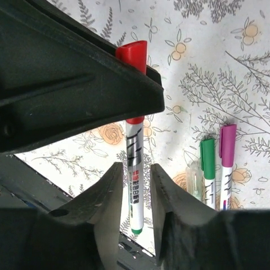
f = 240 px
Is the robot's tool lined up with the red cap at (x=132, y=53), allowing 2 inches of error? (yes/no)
No.
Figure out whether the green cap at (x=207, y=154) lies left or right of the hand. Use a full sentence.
In the photo, the green cap at (x=207, y=154) is found to the right of the gripper.
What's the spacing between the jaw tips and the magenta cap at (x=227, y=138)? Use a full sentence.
The distance separating the magenta cap at (x=227, y=138) from the fingertips is 4.5 inches.
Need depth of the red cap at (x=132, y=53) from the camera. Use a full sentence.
The red cap at (x=132, y=53) lies at roughly 4.3 inches from the camera.
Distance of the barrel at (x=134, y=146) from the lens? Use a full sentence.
The camera is separated from the barrel at (x=134, y=146) by 5.5 inches.
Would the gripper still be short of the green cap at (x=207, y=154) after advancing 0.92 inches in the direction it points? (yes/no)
Yes.
